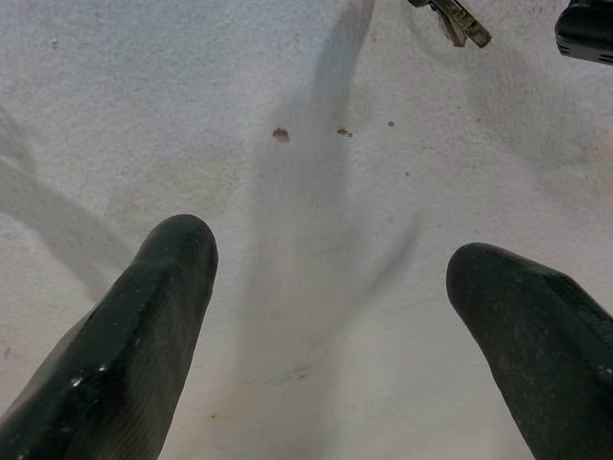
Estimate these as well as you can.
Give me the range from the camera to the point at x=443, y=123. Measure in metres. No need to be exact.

0.22

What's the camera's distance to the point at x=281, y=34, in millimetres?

182

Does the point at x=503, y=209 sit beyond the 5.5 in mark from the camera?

Yes

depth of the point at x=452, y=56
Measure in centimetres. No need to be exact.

20

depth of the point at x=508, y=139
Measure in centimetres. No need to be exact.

23

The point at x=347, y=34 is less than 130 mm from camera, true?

No

